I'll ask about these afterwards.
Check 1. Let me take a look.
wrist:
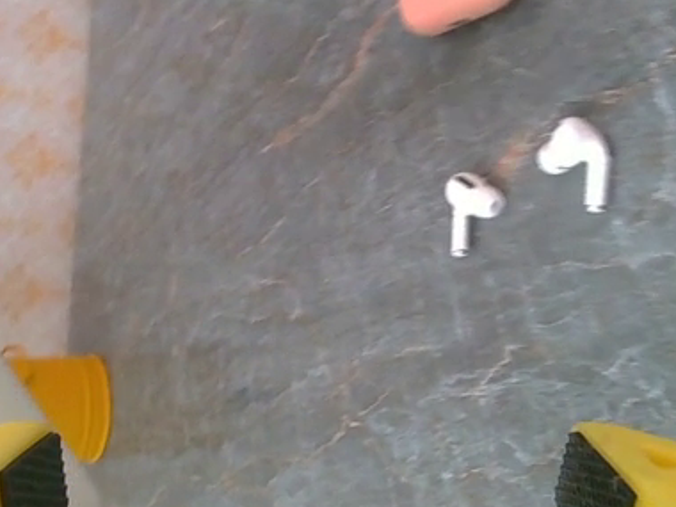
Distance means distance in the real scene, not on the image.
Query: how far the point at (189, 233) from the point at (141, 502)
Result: 20.7 cm
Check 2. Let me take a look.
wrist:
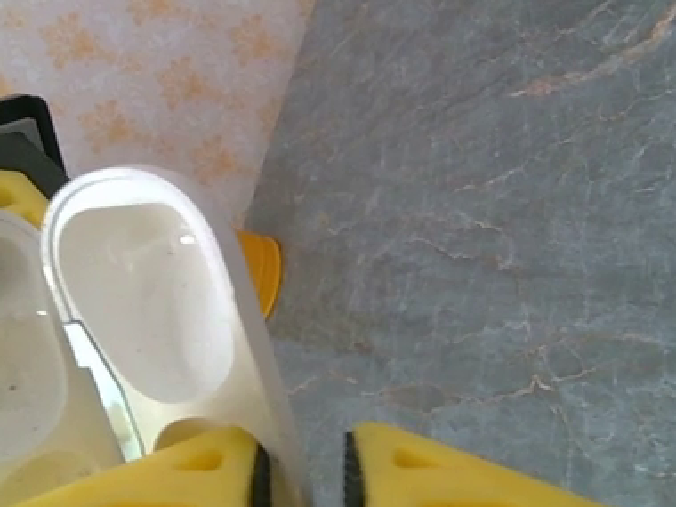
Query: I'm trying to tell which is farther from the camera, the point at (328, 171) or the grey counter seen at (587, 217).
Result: the point at (328, 171)
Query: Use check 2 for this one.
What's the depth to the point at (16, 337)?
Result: 9.9 cm
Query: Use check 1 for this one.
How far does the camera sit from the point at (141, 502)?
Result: 52.9 cm
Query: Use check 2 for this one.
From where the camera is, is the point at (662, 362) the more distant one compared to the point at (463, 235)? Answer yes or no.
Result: no
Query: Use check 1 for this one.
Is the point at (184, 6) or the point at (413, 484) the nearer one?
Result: the point at (413, 484)
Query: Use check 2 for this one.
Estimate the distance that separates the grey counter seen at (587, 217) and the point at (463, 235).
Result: 9.0 cm
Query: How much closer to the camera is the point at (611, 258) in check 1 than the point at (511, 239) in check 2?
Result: 14.6 cm
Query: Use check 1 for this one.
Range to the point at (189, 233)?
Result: 48.9 cm
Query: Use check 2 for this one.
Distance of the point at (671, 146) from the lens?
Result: 31.0 cm
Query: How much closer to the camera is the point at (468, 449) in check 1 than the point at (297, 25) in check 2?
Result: 50.6 cm
